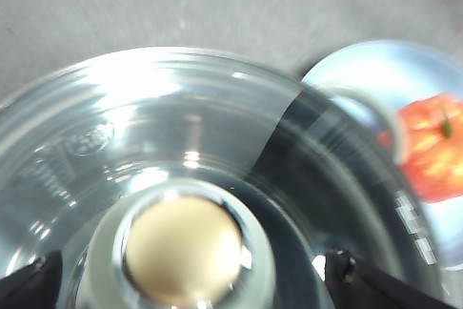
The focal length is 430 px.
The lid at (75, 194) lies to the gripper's left.
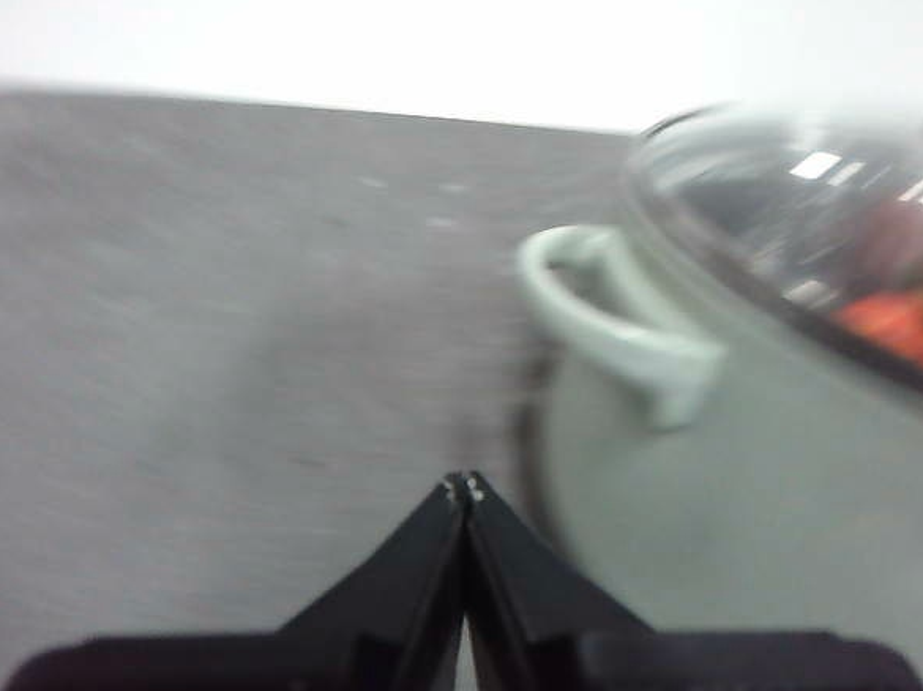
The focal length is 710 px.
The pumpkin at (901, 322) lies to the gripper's right.
